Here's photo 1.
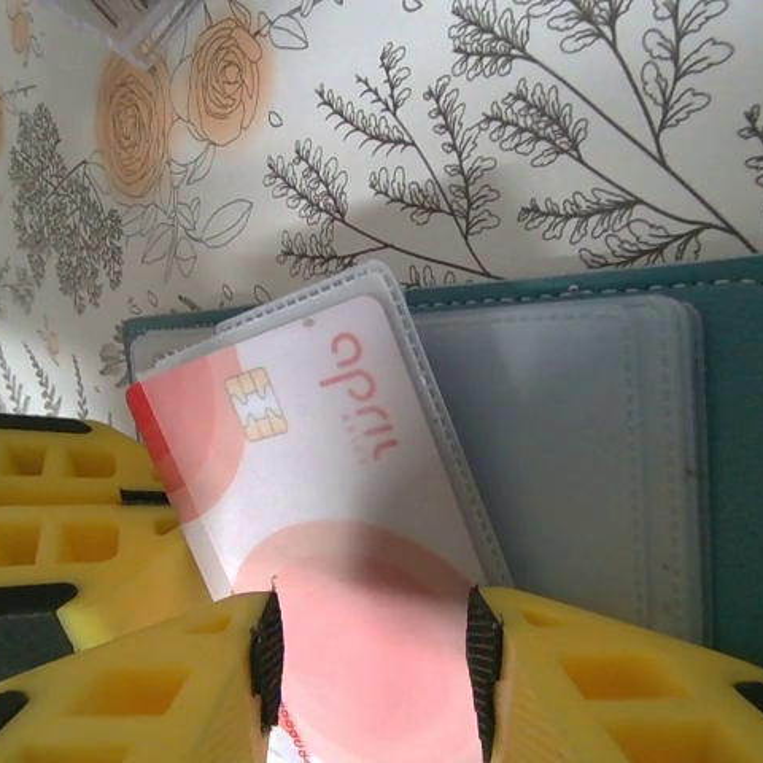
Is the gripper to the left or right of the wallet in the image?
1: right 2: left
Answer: 2
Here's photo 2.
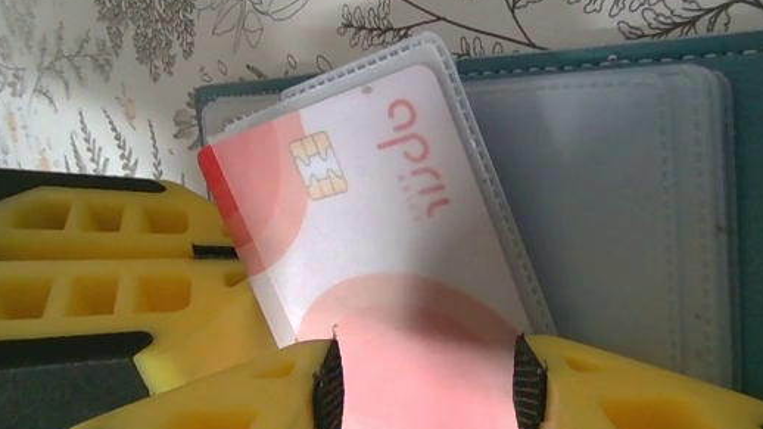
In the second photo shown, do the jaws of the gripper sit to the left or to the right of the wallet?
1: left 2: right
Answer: 1
